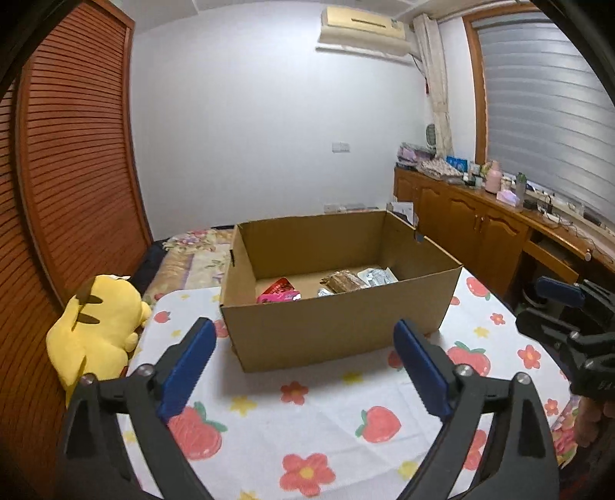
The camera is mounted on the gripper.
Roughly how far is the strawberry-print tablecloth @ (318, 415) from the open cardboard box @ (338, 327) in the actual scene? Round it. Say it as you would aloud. eleven centimetres
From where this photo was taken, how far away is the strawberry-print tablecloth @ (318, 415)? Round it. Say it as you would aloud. twenty-three centimetres
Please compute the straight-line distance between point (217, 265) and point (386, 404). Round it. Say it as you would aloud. ninety-eight centimetres
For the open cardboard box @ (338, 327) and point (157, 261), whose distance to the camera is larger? point (157, 261)
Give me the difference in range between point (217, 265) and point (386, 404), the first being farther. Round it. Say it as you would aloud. eighty-two centimetres
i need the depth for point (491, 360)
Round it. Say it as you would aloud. twenty-five centimetres
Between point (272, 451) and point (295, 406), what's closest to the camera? point (272, 451)
